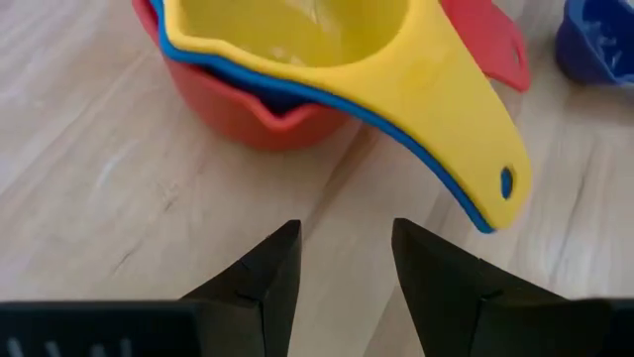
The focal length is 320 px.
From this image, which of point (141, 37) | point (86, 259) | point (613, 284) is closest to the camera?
point (86, 259)

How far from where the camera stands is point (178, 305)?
0.035 m

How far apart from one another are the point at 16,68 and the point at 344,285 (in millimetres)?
147

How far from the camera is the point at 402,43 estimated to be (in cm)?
8.3

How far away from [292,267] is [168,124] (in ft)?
0.260

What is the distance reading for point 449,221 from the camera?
14.6 centimetres

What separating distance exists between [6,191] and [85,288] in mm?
42

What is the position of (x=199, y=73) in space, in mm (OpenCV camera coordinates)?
(-32, -28, 84)

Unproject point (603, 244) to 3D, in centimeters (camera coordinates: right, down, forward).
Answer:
(14.8, 3.3, 16.5)

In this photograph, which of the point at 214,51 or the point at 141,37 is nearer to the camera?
the point at 214,51

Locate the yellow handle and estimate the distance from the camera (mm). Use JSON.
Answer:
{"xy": [466, 129], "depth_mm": 90}

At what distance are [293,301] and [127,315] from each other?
0.199 feet

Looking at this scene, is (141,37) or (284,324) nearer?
(284,324)

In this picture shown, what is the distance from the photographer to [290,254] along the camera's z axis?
8.3cm

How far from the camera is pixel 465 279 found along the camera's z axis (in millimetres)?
65

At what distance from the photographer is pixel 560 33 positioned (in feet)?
0.572

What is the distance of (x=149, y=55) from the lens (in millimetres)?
130

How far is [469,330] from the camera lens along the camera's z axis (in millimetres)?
63
